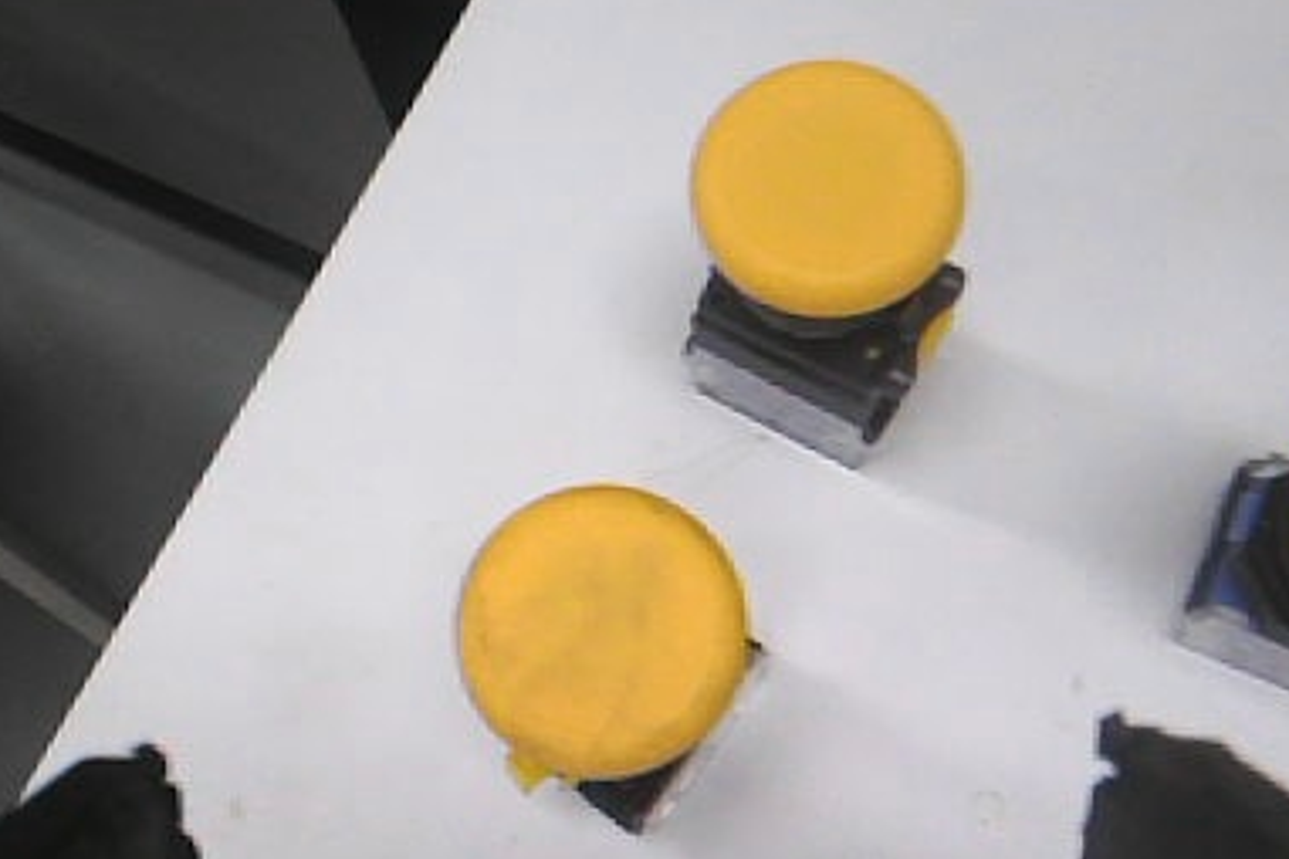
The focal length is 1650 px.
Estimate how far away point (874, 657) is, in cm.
28.3
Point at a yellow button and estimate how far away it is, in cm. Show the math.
Position in the image: (823, 167)
Edge pixels: (695, 189), (962, 189)
Apparent size = 962 - 695 = 267 px
True size: about 3.7 cm
Depth = focal length * true size / apparent size = 1650 * 3.7 / 267 = 22.9 cm
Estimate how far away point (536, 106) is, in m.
0.32
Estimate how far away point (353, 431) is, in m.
0.30
